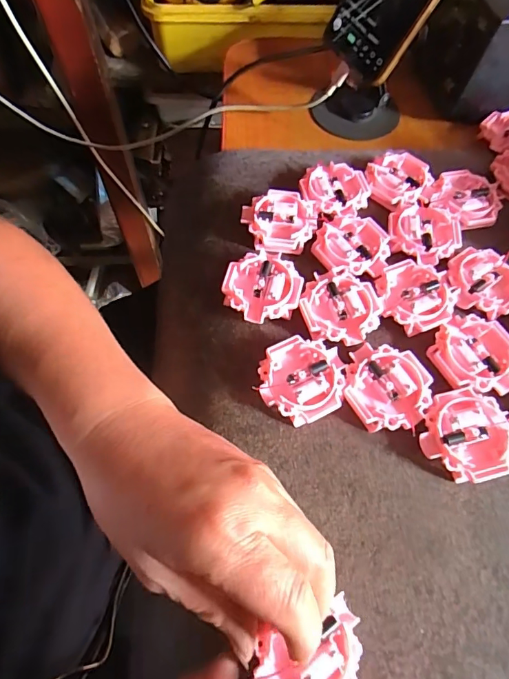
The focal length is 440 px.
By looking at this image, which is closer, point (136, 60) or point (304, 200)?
point (304, 200)

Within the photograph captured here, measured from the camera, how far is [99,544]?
0.362 m

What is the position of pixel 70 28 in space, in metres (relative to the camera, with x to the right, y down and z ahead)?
(-0.193, -0.325, 0.453)

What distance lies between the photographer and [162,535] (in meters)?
0.181

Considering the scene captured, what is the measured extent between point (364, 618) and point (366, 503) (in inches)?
2.21

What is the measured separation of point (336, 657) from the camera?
21.0 centimetres

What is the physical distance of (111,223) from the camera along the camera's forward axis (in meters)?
0.952

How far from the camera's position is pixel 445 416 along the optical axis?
0.869ft

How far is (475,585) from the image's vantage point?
24.0 centimetres

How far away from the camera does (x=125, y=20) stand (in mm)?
502

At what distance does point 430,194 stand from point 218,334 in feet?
0.675

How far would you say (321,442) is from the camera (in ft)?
0.884

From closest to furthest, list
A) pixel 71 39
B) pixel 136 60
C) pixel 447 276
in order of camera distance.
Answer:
pixel 447 276, pixel 71 39, pixel 136 60

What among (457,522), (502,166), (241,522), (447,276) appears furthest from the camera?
(502,166)

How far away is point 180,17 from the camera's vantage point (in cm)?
46.4

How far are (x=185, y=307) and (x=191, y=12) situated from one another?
0.355m

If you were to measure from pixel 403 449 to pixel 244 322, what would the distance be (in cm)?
12.8

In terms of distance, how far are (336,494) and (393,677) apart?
8.7 centimetres

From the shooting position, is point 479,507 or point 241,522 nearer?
point 241,522

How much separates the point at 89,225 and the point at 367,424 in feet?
2.904

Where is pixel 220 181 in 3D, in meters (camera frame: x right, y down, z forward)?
(-0.029, -0.131, 0.363)

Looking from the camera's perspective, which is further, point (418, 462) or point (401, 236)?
point (401, 236)

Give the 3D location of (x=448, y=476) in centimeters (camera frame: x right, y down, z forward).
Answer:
(11.4, 8.1, 26.3)
